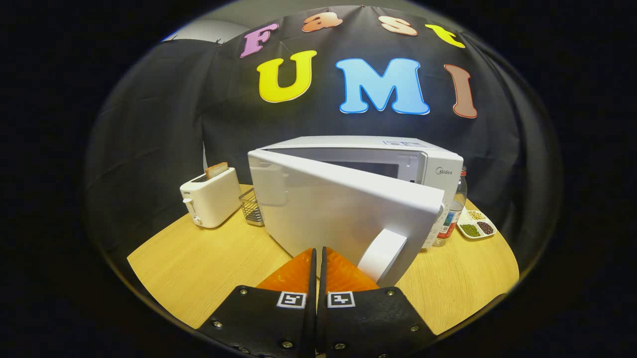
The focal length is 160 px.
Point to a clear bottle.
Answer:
[455,209]

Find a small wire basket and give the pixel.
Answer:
(252, 206)

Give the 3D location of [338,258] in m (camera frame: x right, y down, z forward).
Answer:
(0.012, 0.068, 0.120)

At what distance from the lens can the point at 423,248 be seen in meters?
0.296

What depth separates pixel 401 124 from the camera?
52.3cm

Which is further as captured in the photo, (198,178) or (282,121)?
(282,121)

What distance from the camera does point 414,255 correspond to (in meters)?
0.104

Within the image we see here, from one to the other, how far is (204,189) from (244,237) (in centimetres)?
19.5

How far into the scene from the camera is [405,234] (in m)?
0.106

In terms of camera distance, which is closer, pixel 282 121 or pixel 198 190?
pixel 198 190

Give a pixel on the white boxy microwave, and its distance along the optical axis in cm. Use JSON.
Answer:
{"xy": [398, 158], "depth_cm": 24.1}

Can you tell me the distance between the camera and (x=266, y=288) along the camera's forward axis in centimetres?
7.5

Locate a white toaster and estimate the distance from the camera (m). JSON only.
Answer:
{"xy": [212, 198], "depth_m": 0.412}

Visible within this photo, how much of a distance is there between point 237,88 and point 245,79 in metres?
0.069

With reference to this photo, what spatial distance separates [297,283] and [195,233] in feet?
1.731

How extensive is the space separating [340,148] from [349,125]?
1.326 ft

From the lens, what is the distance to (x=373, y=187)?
0.391ft

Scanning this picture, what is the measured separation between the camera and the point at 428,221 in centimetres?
9.2

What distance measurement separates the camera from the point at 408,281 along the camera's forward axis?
0.224m

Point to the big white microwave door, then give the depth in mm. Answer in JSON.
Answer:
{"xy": [343, 209], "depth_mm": 145}

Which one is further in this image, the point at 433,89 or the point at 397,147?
the point at 433,89

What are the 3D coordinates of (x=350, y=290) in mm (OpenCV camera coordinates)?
(16, 71, 77)
